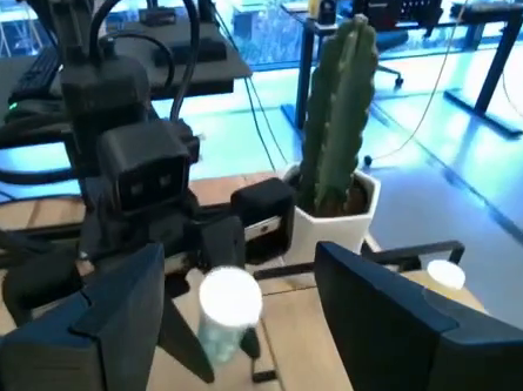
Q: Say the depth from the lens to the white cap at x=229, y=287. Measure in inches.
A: It's about 6.3 inches away.
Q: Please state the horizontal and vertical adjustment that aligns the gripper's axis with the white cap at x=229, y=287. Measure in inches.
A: Move 0.1 inches left and 1.5 inches down.
